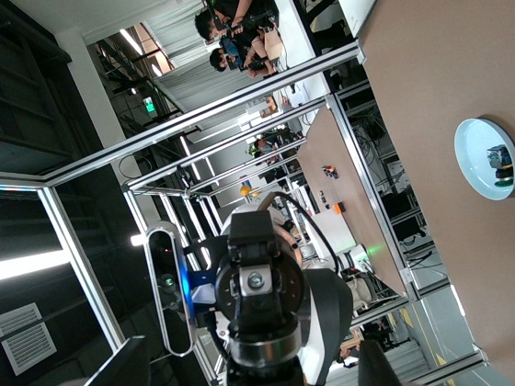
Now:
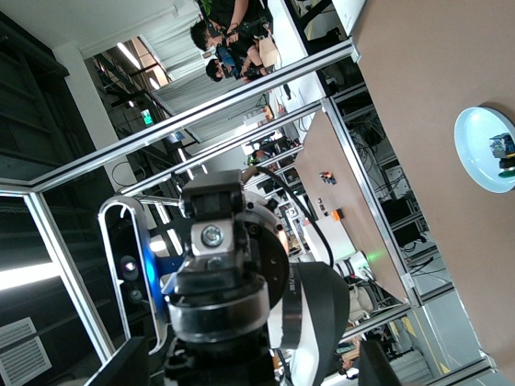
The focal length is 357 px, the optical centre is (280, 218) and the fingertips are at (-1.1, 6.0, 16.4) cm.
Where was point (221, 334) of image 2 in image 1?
[268, 361]
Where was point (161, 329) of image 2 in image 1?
[193, 333]
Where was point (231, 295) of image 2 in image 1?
[276, 334]
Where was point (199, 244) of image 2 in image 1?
[246, 287]
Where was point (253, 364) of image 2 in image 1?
[291, 382]
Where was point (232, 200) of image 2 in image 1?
[268, 248]
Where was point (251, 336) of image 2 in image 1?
[289, 362]
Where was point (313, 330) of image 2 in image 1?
[320, 331]
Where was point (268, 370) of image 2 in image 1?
[301, 385]
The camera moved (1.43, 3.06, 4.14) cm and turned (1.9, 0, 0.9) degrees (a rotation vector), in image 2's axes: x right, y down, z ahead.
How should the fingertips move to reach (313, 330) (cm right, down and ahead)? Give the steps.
Same point in image 1: (320, 331)
Lens distortion: small
With the camera's turn undone = (320, 331) rotated by (-1.9, 0, -0.9) degrees = (322, 344)
Disparity in y = 344 - 330 = 14 px
Pixels from centre = 344 - 218 = 126 px
Depth = (focal length * move down - pixels from centre * move ahead) / disparity = (357 * 3.06 - 126 * 4.14) / 14 = (1092.42 - 521.64) / 14 = 570.78 / 14 = 40.8 cm
Right of the camera = (x - centre x) * depth / focal length = (313 - 280) * 40.8 / 357 = 3.8 cm
Down from the camera = (y - centre y) * depth / focal length = (330 - 218) * 40.8 / 357 = 12.8 cm
Offset = (right, down, depth) - fingertips = (3.8, 12.8, 40.8) - (-1.1, 6.0, 16.4) = (4.9, 6.8, 24.4) cm
Between the fingers? no
